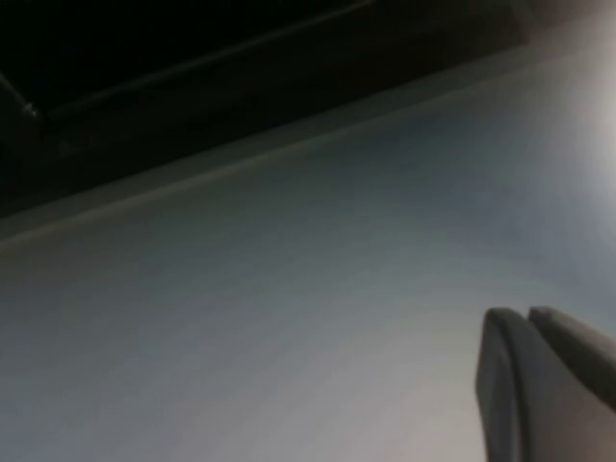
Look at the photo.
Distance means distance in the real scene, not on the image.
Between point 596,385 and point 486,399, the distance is 0.03 metres.
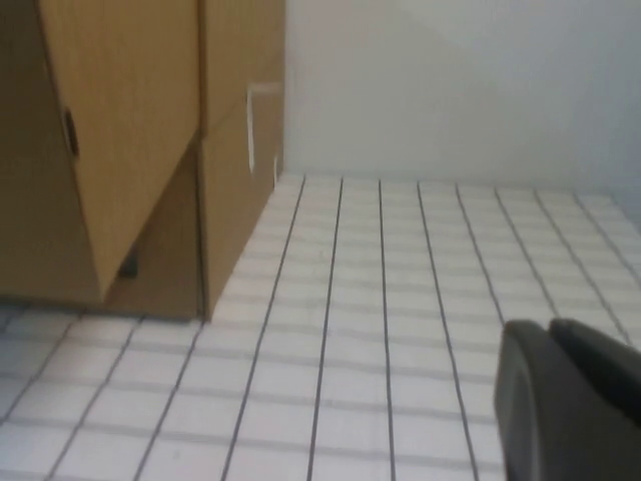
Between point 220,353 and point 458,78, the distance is 0.43 metres.
